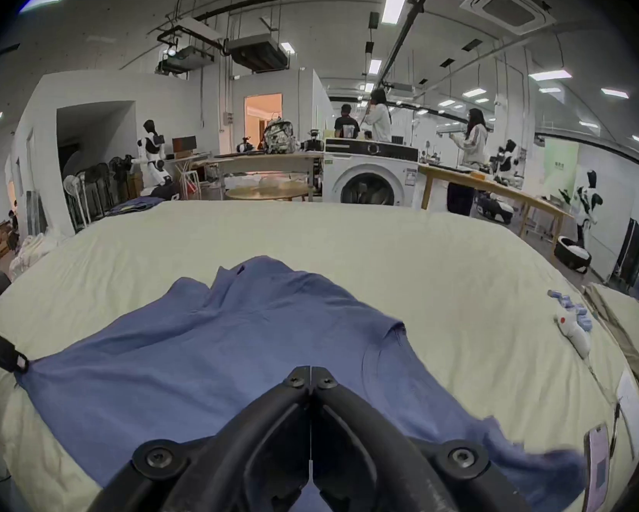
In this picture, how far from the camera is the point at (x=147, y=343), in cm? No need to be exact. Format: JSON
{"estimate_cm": 24}
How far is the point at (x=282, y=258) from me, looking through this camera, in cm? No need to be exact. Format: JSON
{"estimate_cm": 46}
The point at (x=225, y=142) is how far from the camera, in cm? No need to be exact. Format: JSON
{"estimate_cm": 524}
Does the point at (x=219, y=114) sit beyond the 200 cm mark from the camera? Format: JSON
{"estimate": true}
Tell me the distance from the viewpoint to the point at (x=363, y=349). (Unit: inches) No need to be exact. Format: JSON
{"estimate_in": 10}
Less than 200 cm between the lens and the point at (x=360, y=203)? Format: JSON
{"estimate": true}
